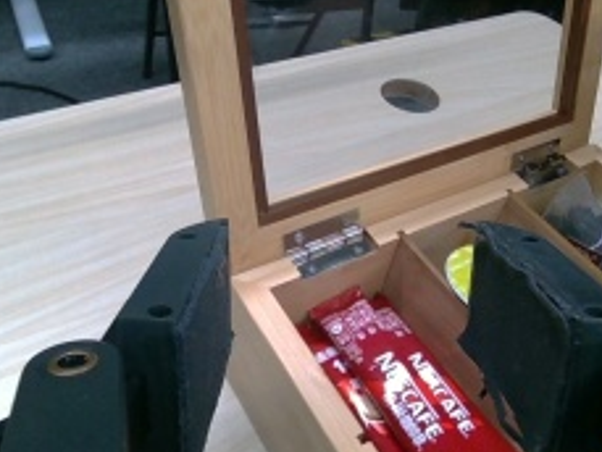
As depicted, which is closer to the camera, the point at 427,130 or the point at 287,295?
the point at 287,295

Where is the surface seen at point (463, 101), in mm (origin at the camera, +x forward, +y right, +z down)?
(274, 78, -60)

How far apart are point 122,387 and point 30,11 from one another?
1.872m

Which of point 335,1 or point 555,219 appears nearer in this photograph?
point 335,1

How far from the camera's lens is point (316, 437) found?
0.194 metres

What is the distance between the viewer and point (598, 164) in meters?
0.311

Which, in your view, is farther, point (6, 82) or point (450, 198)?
point (6, 82)

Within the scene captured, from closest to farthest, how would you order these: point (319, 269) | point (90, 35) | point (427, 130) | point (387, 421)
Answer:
point (387, 421), point (319, 269), point (427, 130), point (90, 35)

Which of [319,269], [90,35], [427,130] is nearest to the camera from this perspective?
[319,269]

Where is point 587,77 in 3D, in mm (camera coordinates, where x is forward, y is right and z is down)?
(303, 152, -79)

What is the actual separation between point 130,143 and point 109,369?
34.4 cm

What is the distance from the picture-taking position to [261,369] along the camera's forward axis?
0.223 m

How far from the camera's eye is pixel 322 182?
240mm

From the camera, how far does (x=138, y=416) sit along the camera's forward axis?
0.242 feet

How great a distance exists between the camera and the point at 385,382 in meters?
0.221

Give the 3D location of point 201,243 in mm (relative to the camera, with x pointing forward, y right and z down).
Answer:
(97, -17, 3)

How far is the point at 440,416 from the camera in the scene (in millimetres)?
211

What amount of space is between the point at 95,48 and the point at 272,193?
62.32 inches

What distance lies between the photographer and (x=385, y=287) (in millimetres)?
271

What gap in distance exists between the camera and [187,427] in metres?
0.076

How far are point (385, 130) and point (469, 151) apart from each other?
51mm

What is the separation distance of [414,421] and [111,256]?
0.631 feet

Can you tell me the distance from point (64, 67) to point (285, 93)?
4.954 feet
